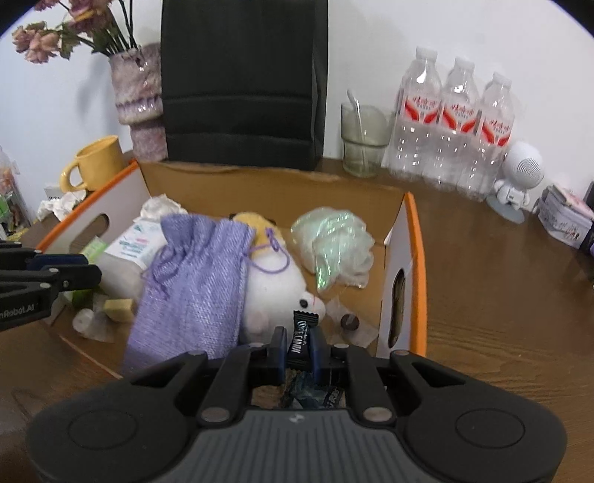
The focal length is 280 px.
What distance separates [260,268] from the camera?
187 mm

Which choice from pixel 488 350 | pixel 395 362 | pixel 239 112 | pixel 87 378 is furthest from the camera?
pixel 239 112

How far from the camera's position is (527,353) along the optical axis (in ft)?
0.633

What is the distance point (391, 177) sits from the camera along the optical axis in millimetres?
422

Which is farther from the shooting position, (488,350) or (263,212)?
(263,212)

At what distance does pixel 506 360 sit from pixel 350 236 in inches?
7.46

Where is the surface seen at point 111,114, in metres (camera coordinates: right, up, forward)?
(-0.487, 0.397, 0.514)

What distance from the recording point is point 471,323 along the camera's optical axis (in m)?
0.223

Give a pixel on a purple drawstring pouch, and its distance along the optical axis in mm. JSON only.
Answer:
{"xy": [196, 282], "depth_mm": 175}

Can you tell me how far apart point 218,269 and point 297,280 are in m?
0.056

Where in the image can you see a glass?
[362,137]

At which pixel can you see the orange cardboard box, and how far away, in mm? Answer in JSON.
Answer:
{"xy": [415, 237], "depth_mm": 190}

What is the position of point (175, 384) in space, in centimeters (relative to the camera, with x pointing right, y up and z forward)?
(-3.3, -3.2, 6.5)

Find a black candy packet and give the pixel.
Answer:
(300, 338)

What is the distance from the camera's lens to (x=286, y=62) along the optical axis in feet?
0.920

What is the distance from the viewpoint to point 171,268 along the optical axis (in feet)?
0.608

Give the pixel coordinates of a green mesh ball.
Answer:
(334,242)

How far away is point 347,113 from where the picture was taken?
1.267 ft

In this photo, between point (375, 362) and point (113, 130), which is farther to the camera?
point (113, 130)

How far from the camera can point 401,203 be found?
252mm

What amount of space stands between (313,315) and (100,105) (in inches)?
30.96

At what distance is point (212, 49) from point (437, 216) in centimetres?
39.9

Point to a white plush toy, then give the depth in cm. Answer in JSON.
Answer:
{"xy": [274, 293], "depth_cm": 18.4}
